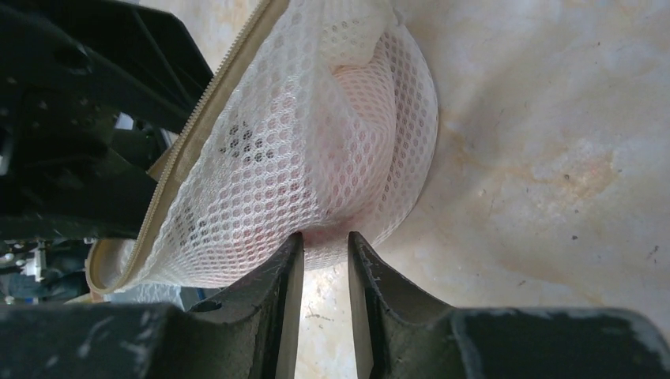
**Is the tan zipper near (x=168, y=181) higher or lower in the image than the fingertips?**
higher

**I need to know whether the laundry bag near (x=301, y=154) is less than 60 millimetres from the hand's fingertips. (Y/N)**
Y

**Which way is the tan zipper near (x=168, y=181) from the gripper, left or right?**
left

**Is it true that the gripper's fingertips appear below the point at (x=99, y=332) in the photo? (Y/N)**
N

